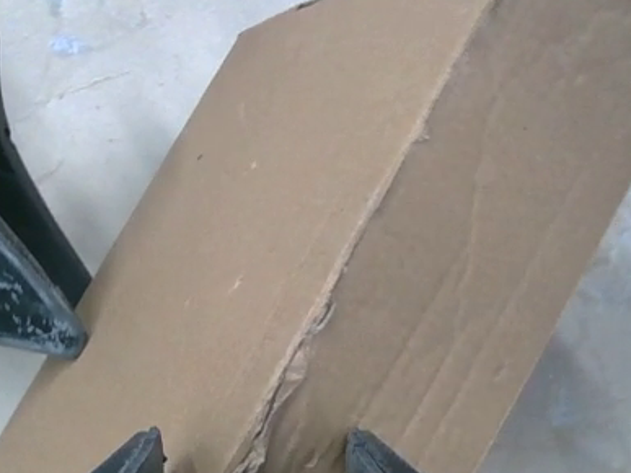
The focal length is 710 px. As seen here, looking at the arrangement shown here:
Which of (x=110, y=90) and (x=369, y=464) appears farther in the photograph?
(x=110, y=90)

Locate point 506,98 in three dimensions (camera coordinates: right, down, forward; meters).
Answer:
(0.041, -0.029, 0.159)

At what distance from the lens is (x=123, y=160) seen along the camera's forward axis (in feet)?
1.183

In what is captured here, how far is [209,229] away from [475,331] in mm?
89

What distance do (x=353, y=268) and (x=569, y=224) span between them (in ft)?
0.190

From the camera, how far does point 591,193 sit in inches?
6.78

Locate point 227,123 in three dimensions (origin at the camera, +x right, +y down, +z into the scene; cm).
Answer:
(-3.2, -4.0, 25.4)

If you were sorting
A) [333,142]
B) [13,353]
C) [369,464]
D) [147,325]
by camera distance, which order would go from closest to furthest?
[369,464]
[333,142]
[147,325]
[13,353]

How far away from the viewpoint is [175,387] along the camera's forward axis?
0.568ft

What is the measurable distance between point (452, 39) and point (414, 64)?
1.1 centimetres

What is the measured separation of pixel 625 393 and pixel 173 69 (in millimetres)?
262

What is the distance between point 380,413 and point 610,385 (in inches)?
6.86

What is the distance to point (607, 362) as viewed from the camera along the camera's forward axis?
290mm

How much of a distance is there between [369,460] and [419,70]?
8.7 cm

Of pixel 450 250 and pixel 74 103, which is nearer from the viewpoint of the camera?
pixel 450 250

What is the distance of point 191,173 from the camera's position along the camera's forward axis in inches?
10.13

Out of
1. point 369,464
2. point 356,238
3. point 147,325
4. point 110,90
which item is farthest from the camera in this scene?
point 110,90

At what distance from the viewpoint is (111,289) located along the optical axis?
0.259 m

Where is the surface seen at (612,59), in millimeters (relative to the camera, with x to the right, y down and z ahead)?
(67, -40, 171)

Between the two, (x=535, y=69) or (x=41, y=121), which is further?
(x=41, y=121)

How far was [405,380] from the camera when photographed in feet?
0.498

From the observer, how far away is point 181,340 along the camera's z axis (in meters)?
0.186

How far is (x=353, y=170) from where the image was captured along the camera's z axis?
160mm
